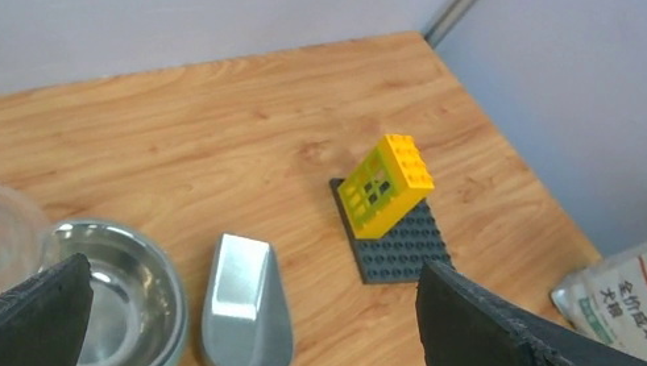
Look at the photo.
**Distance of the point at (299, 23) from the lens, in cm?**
Around 71.9 cm

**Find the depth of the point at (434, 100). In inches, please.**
Around 34.0 in

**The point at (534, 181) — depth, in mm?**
Around 874 mm

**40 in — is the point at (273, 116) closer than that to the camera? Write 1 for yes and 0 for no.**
1

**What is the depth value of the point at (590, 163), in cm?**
Around 87.8 cm

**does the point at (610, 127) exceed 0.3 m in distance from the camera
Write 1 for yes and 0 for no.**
1

